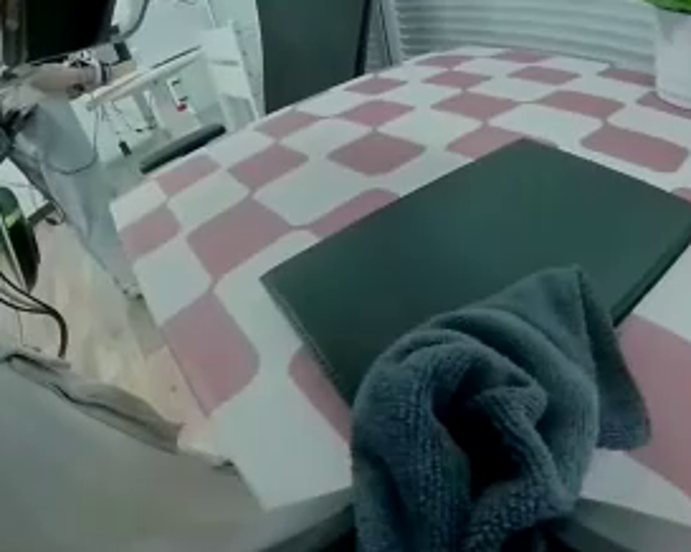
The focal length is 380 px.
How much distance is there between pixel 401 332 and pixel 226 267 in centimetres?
14.6

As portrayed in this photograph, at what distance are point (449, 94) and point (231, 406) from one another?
0.398 meters

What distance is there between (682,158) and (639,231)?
0.142 m

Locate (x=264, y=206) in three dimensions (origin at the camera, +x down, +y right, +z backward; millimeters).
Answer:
(-55, -65, -310)

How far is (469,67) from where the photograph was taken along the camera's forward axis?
0.491m

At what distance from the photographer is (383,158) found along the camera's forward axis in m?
0.321

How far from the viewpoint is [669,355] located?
0.399 feet

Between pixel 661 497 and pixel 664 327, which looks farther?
pixel 664 327

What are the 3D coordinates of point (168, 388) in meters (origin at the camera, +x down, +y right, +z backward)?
(0.365, -0.602, -1.249)

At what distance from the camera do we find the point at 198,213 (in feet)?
1.097

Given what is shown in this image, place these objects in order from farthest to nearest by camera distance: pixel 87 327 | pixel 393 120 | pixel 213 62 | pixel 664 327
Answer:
pixel 87 327 > pixel 213 62 > pixel 393 120 > pixel 664 327

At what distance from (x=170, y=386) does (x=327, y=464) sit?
128.9 centimetres

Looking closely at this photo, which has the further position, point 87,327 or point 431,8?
point 87,327

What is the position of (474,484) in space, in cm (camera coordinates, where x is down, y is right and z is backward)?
(4.8, 2.8, -7.7)

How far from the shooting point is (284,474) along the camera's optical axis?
0.470 feet

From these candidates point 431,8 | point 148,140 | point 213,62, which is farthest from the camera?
point 148,140

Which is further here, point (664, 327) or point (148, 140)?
point (148, 140)

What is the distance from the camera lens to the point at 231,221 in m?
0.307

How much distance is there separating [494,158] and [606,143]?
0.109 metres

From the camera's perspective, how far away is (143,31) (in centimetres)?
143.7

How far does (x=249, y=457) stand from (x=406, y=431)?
0.327 feet

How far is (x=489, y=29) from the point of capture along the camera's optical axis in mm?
582

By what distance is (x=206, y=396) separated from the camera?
0.606 ft
